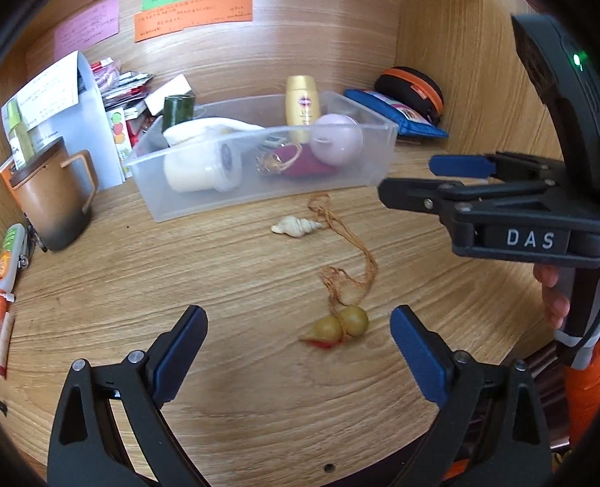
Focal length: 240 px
Tell me the distance from the viewpoint to the spot at (395, 164).
(A) 5.6 inches
(B) 12.0 inches
B

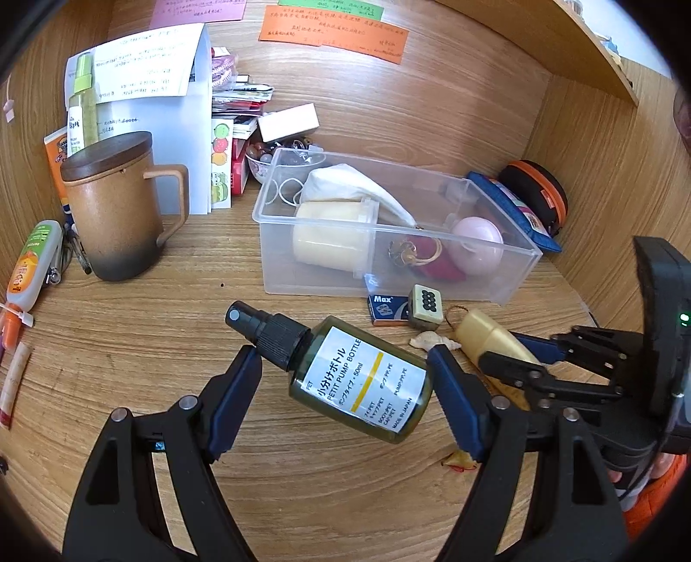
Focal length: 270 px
Tell me the distance from the viewpoint to the spot at (452, 327).
(A) 3.8 inches
(B) 5.8 inches
(C) 8.8 inches
C

